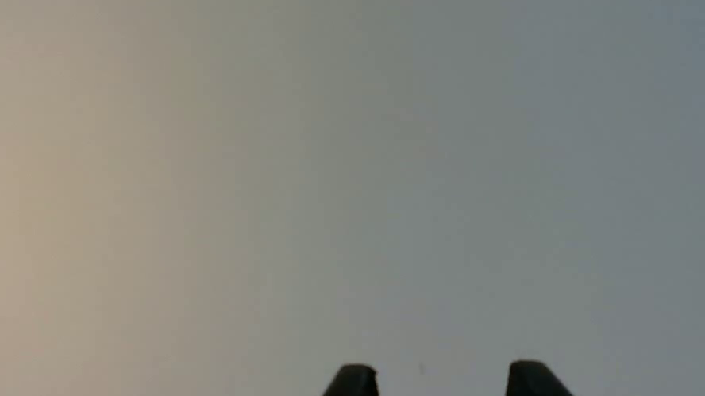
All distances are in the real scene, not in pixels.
The Euclidean distance from point x=410, y=240 to point x=338, y=262 measures 0.040 m.
Seen from the camera, point x=641, y=28 lies at a depth of 0.345 m.
Point x=338, y=262 appears at a camera distance of 0.381 m.
Point x=19, y=340 appears at a camera distance of 0.418 m.
The camera is separated from point x=163, y=247 by 0.397 m.
